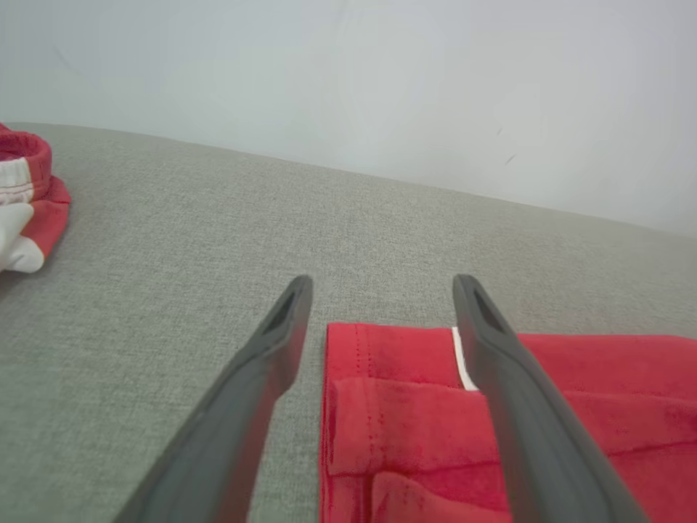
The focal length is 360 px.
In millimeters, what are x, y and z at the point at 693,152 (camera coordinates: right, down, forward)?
(532, -171, 488)

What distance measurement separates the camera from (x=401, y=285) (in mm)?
208

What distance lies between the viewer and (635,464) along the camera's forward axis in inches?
5.54

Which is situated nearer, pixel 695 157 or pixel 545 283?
pixel 545 283

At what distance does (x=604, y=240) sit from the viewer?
324 mm

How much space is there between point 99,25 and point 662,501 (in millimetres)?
617

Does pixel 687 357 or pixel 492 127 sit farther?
pixel 492 127

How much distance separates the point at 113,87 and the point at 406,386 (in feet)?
1.648

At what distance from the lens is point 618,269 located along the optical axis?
27.7 centimetres

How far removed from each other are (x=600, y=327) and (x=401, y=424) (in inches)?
6.55

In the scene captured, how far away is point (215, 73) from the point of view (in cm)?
43.5

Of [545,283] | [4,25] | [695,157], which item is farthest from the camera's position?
[695,157]

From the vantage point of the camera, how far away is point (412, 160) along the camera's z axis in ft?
1.634

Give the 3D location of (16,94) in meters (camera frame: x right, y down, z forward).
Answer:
(-0.403, -0.204, 0.443)

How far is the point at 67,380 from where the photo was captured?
0.137 metres

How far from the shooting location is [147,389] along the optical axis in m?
0.139

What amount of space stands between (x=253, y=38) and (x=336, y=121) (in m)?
0.129

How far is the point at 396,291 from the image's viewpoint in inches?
8.02

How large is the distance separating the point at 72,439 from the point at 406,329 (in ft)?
0.440

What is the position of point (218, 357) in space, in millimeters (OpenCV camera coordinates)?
(-56, 42, 154)

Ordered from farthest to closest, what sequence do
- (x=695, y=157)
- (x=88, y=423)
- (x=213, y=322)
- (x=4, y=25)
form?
(x=695, y=157)
(x=4, y=25)
(x=213, y=322)
(x=88, y=423)

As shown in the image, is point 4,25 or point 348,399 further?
point 4,25
